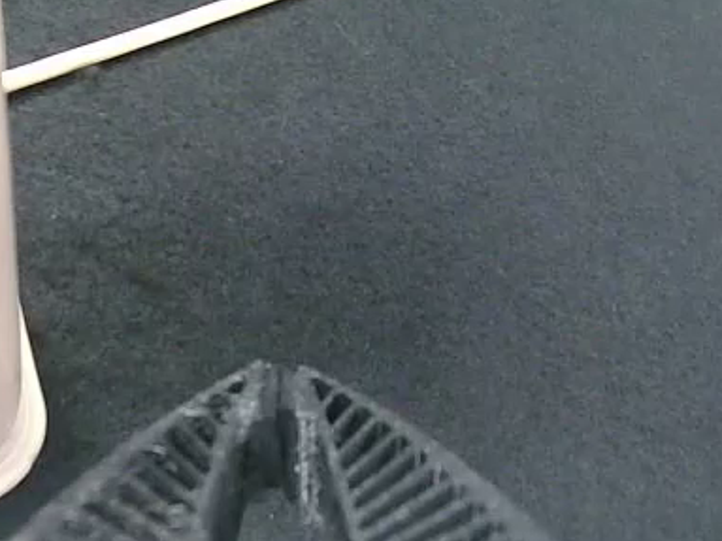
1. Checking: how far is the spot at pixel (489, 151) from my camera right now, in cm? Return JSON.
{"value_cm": 26.7}
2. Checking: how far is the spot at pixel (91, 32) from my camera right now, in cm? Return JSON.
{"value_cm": 25.3}
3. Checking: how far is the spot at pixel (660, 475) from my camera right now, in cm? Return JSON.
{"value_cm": 21.9}
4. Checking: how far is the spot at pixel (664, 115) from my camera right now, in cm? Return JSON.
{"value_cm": 29.9}
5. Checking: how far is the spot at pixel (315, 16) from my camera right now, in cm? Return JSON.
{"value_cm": 28.2}
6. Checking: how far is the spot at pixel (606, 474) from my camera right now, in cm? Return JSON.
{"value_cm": 21.5}
